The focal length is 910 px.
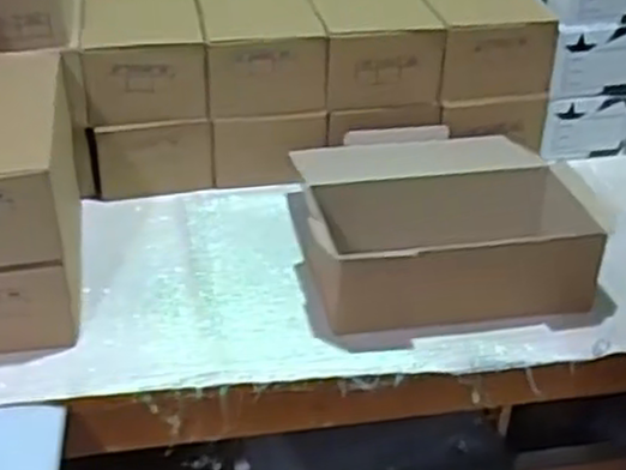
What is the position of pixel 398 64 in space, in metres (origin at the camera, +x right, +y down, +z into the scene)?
(0.102, -0.204, 1.091)

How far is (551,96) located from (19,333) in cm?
71.1

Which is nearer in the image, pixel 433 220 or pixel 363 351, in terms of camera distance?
pixel 363 351

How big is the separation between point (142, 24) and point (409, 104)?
1.106 ft

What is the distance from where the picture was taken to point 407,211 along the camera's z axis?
101.0 centimetres

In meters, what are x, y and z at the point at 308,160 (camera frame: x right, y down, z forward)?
(-0.005, -0.086, 1.047)

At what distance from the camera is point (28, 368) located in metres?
0.856

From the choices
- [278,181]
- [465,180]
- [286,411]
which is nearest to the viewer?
[286,411]

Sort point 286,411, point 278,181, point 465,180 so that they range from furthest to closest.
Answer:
point 278,181 → point 465,180 → point 286,411

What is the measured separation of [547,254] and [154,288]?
0.461 meters

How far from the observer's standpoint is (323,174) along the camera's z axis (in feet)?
3.424

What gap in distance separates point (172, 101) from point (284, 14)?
16.9cm

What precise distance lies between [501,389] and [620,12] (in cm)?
50.4

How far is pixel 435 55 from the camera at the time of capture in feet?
3.597

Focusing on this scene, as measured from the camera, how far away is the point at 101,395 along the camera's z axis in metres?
0.836

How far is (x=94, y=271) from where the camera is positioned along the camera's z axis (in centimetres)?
98.9

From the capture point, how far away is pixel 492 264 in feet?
3.544

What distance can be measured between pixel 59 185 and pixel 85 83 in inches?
4.98

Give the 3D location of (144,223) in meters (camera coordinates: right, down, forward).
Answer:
(-0.200, -0.014, 1.069)

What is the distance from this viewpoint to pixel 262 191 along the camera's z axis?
114.0 centimetres

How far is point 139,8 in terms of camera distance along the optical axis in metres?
1.122

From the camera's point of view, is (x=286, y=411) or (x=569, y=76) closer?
(x=286, y=411)
